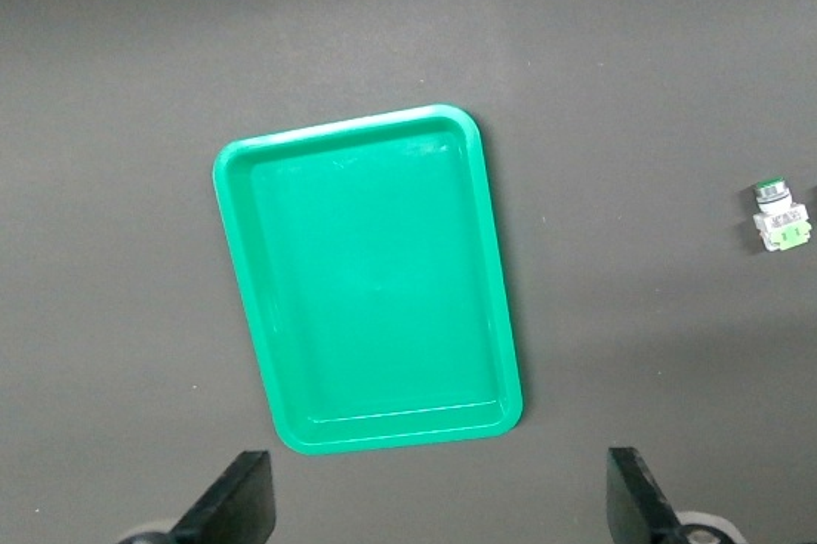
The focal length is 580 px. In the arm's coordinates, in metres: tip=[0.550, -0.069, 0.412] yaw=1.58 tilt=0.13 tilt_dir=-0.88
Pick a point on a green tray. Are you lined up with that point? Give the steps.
Green tray: pixel (360, 231)
Where the gripper would land: (511, 261)
Offset right in the picture ≈ -0.152 m
Offset up in the picture ≈ 0.031 m
Picture right, in the arm's axes = (cos(yaw), sin(yaw)) = (cos(1.58), sin(1.58)) = (-0.009, 1.000)
Picture up, in the arm's axes = (-sin(yaw), cos(yaw)) = (-1.000, -0.009)
Move = offset right * picture right + offset up * picture up = -0.152 * (-0.009, 1.000) + 0.031 * (-1.000, -0.009) = (-0.030, -0.152) m
Target = tip + move = (0.550, -0.069) + (-0.030, -0.152) = (0.520, -0.221) m
Length of the move = sqrt((-0.030)^2 + (-0.152)^2) = 0.155 m
Lined up (within 0.02 m)? 0.155 >= 0.02, so no
